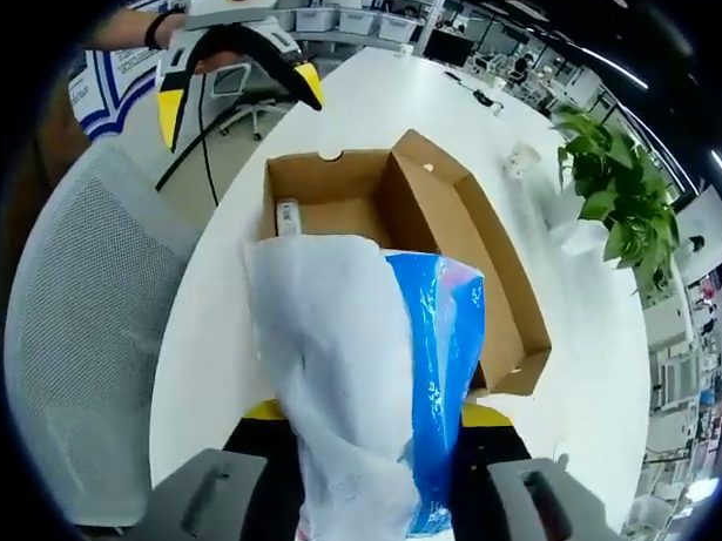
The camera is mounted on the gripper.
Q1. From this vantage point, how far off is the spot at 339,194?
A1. 328 millimetres

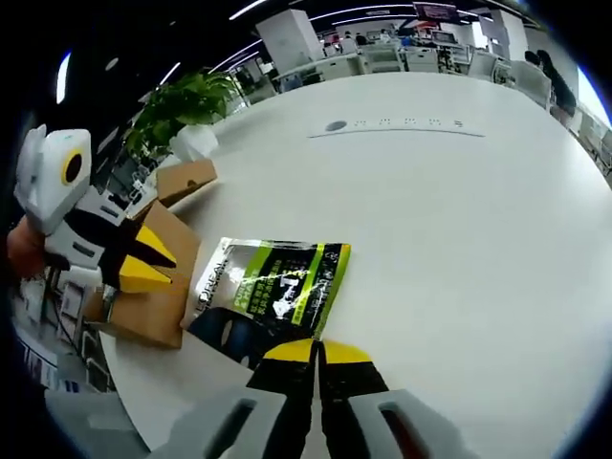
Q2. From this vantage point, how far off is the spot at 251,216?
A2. 235 millimetres

